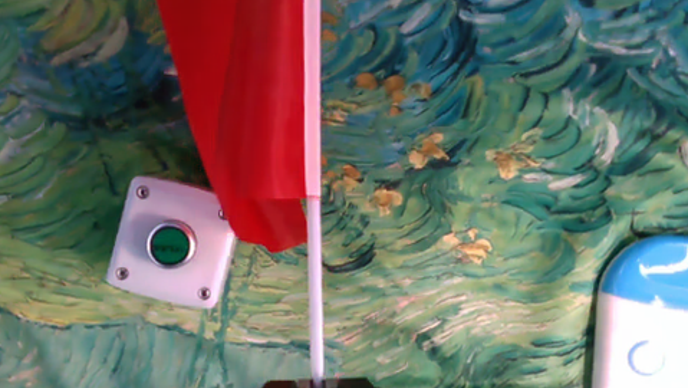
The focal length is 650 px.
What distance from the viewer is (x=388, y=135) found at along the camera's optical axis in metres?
0.49

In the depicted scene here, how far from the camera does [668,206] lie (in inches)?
19.85

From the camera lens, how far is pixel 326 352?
0.49 m

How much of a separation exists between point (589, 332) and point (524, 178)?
12.8cm

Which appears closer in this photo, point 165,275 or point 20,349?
point 165,275

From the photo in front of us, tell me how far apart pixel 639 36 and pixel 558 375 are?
263 millimetres

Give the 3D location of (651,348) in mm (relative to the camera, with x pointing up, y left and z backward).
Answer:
(-114, -226, -482)

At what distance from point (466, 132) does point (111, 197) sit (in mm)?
266

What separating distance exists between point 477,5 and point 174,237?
278 mm

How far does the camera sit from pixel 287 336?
484mm

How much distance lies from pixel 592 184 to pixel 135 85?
0.35 meters

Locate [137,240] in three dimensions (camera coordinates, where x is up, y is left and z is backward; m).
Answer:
(-0.029, 0.130, -0.402)

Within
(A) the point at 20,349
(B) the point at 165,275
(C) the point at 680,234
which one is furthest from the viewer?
(C) the point at 680,234

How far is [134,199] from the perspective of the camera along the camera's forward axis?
402mm

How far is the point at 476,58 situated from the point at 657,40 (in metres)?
0.14

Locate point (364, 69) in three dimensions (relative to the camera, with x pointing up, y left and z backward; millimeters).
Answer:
(91, -15, -483)

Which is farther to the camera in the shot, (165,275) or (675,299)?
(675,299)

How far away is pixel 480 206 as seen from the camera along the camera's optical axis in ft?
1.62

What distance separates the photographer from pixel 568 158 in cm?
49.9

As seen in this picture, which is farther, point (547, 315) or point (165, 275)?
point (547, 315)

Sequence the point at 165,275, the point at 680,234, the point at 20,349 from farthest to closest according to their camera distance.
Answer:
the point at 680,234 > the point at 20,349 > the point at 165,275

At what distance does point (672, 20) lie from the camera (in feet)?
1.65

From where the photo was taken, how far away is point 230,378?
481 mm
